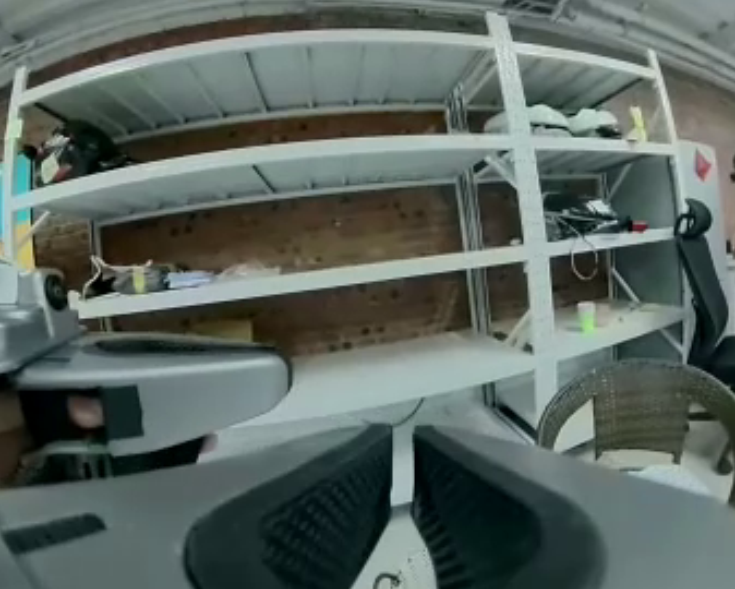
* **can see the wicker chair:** yep
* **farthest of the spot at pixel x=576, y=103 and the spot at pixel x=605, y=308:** spot at pixel x=576, y=103
